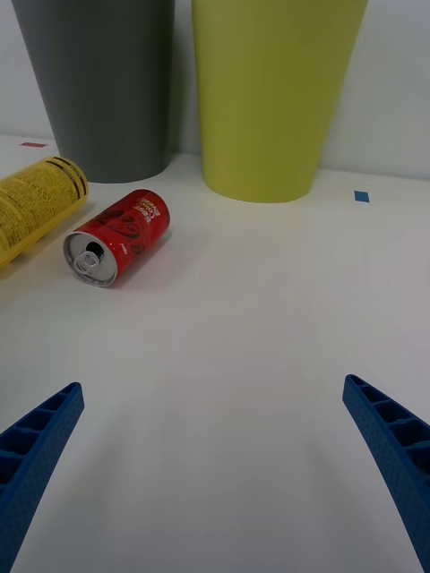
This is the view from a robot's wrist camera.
Input: What's the actual width across the red can near (117, 235)?
A. 5 centimetres
B. 1 centimetre
C. 3 centimetres
D. 10 centimetres
Output: A
Input: From end to end, how long is the red can near (117, 235)?
A. 11 centimetres
B. 5 centimetres
C. 2 centimetres
D. 1 centimetre
Output: A
Input: Tell me which of the red can near (117, 235) and the light green bin near (269, 89) is more distant from the lens.
A. the light green bin
B. the red can
Output: A
Input: Please report the distance between the lens and the yellow-labelled plastic bottle near (36, 207).
A. 72 centimetres
B. 33 centimetres
Output: B
Input: How far is the gray bin near (99, 84) from where the picture was taken?
A. 41 centimetres
B. 73 centimetres
C. 13 centimetres
D. 23 centimetres
Output: A
